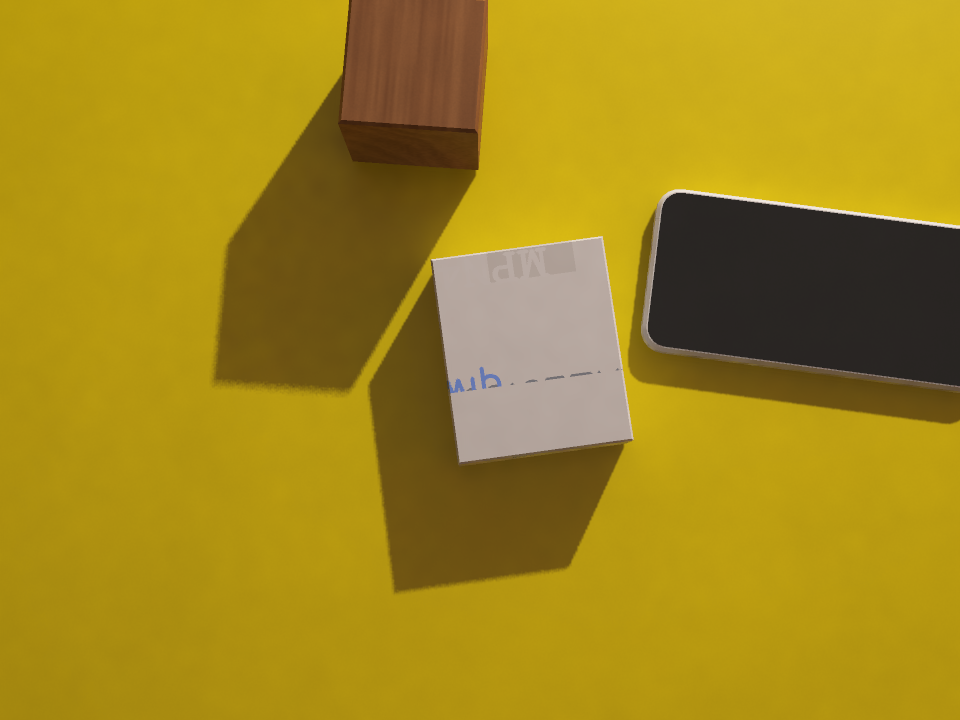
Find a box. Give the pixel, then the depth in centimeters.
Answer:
[531, 351], 48.2 centimeters

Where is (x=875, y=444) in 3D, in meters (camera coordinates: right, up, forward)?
(0.167, -0.036, 0.505)

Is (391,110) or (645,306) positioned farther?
(645,306)

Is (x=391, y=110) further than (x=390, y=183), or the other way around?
(x=390, y=183)

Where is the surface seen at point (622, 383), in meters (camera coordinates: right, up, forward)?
(0.057, -0.009, 0.480)

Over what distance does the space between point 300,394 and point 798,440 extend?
0.212 metres

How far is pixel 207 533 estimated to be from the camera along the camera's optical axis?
0.502 m

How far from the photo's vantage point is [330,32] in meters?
0.527

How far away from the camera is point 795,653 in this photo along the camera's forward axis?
0.495 metres

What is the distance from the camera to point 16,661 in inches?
19.54

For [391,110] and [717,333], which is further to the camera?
[717,333]

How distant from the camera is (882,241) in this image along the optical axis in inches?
19.96

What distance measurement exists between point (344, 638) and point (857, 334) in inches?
9.83

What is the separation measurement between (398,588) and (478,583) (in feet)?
0.110

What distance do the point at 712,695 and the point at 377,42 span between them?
29.8 centimetres

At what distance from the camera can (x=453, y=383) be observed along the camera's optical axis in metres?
0.481

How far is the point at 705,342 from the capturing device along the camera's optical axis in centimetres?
50.2

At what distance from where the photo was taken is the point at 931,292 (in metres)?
0.504
